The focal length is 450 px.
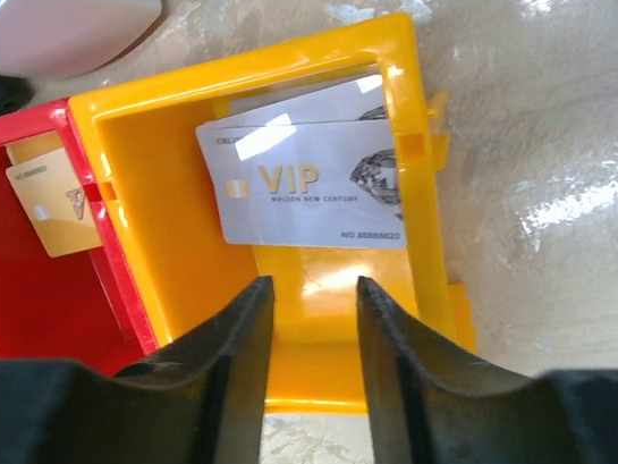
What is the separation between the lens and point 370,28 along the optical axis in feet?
0.38

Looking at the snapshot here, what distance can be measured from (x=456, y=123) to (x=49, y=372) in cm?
18.8

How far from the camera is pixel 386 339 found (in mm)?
91

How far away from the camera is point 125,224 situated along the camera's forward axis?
167 millimetres

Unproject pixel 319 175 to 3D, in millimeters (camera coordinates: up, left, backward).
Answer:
(24, -4, -186)

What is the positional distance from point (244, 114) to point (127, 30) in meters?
0.08

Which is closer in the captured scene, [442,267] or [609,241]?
[442,267]

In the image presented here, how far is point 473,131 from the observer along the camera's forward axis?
0.19 metres

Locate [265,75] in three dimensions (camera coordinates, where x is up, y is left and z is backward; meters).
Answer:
(0.046, 0.013, -0.131)

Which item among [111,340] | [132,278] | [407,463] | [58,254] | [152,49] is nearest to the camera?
[407,463]

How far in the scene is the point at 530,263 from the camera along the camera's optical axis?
0.20 m

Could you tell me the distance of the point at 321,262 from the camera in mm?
237

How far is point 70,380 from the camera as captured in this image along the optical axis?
36mm

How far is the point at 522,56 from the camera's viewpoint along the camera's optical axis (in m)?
0.17

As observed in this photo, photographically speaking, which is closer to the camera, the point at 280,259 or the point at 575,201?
the point at 575,201

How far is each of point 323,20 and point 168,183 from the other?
9.7cm

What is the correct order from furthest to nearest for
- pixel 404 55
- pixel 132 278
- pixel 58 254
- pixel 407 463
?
pixel 58 254
pixel 132 278
pixel 404 55
pixel 407 463

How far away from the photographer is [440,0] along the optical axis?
176mm

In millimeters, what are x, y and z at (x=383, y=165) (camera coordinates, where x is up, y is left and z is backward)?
(26, -29, -175)

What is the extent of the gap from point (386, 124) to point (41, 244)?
0.695 feet

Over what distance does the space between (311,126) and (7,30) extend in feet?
0.41

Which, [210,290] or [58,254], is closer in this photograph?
[210,290]

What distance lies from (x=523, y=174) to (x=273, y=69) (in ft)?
0.40
